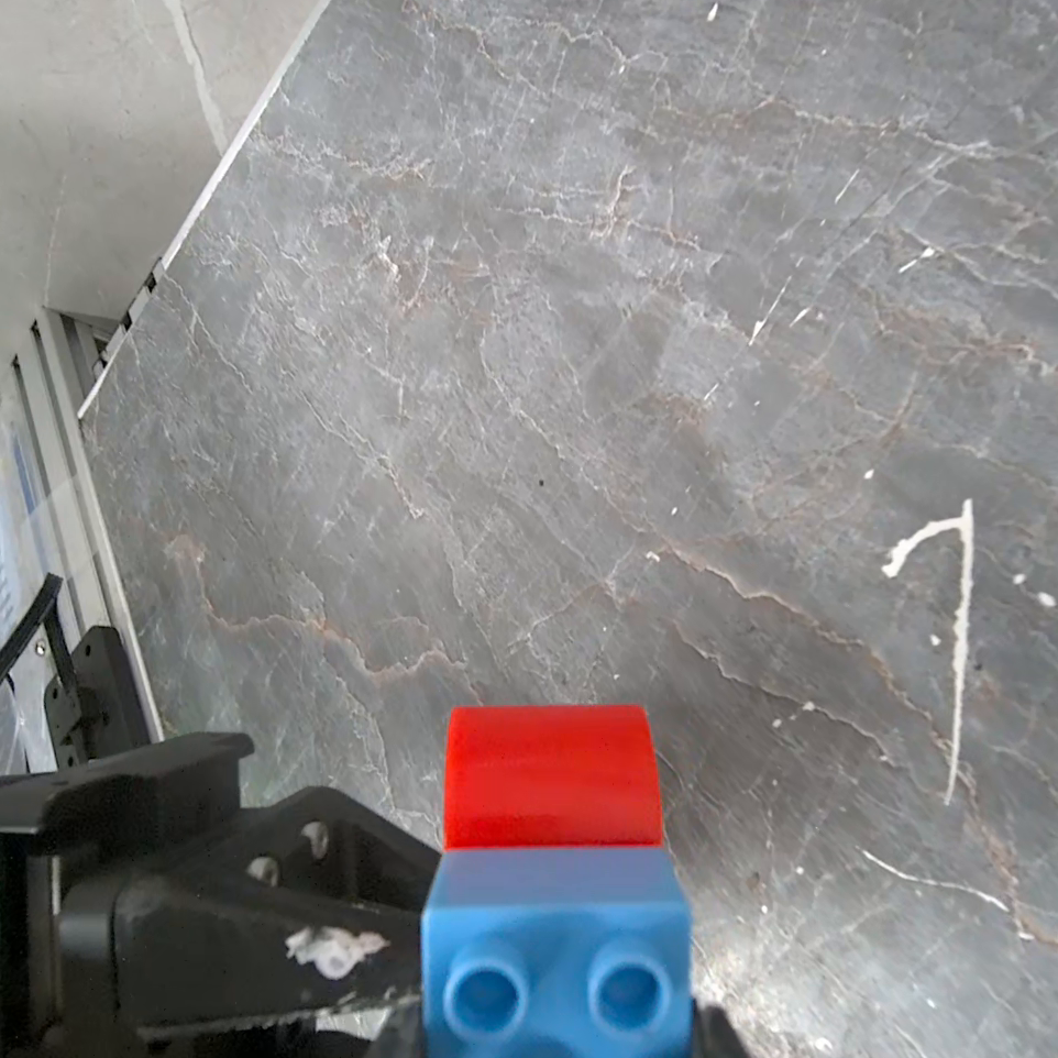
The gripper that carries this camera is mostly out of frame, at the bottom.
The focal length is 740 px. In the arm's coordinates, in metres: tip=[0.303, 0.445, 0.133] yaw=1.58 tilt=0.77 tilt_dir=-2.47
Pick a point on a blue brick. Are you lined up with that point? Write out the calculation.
Blue brick: at (557, 1057)
Going straight down, the gripper lands at: (575, 1042)
Offset right in the image ~ 0.006 m (measured parallel to the ground, though from here the point appears left of the landing spot)
Offset up in the image ~ 0.005 m (measured parallel to the ground, though from here the point appears below the landing spot)
Image right, in the arm's axes = (cos(yaw), sin(yaw)) = (cos(1.58), sin(1.58)) = (-0.009, 1.000)
Image up, in the arm's axes = (-sin(yaw), cos(yaw)) = (-1.000, -0.009)
Move = offset right * image right + offset up * image up = 0.006 * (-0.009, 1.000) + 0.005 * (-1.000, -0.009) = (-0.005, 0.006) m
New position = tip + move = (0.303, 0.445) + (-0.005, 0.006) = (0.298, 0.451) m
Length of the move = sqrt((-0.005)**2 + 0.006**2) = 0.008 m
Lined up (within 0.02 m)? 0.008 < 0.02, so yes
